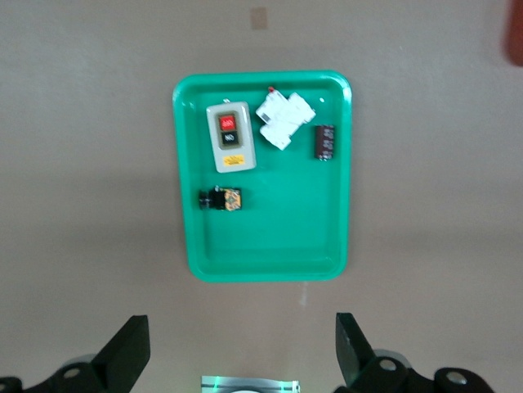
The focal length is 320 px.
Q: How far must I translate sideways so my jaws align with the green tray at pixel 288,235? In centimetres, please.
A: Looks like 5.1 centimetres to the right.
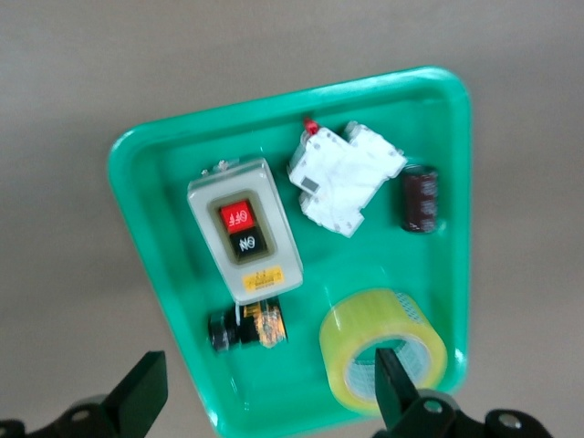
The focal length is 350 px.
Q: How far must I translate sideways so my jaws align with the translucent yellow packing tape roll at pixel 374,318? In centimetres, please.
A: Looks like 8.0 centimetres to the right.
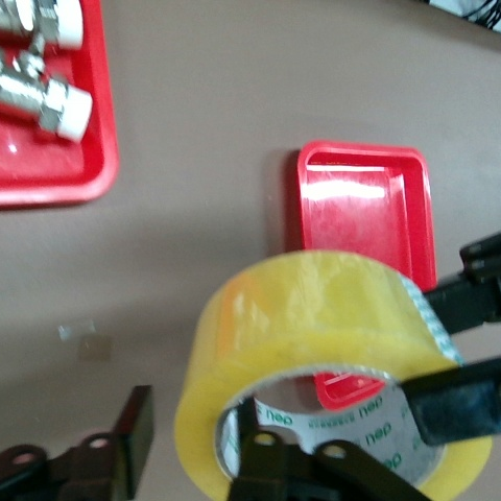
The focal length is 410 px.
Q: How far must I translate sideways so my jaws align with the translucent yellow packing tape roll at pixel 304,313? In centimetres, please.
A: Looks like 3.9 centimetres to the right.
